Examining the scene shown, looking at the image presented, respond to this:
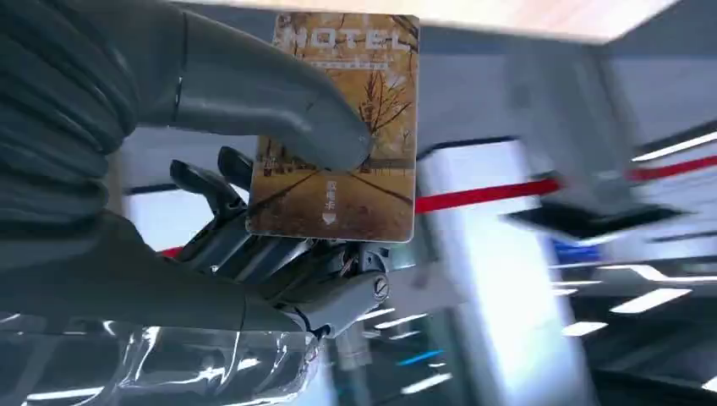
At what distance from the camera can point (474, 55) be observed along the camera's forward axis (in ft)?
6.283

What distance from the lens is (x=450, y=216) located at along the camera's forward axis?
320.6 cm

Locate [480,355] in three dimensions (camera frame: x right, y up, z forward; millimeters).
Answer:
(1000, -1232, 2997)

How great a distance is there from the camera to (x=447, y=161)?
346.6cm

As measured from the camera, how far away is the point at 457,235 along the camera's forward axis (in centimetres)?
317.6

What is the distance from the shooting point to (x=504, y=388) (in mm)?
2976

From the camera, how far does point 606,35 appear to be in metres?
0.425

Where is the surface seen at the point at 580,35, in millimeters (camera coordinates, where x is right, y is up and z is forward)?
(254, 197, 415)

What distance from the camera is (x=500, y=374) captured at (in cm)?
299.0

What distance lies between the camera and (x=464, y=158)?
11.447 feet

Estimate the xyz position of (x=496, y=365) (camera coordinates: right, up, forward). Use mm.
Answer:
(1135, -1319, 2999)

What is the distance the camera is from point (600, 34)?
0.420m
